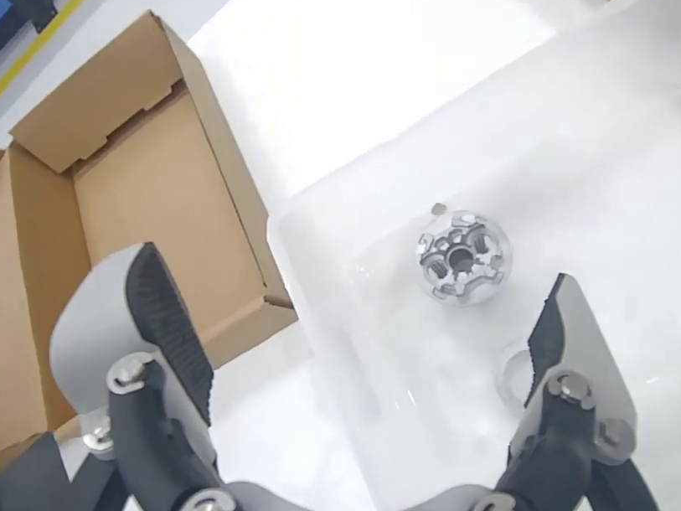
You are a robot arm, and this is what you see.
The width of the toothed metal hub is five centimetres.
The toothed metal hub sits twenty-three centimetres from the camera.
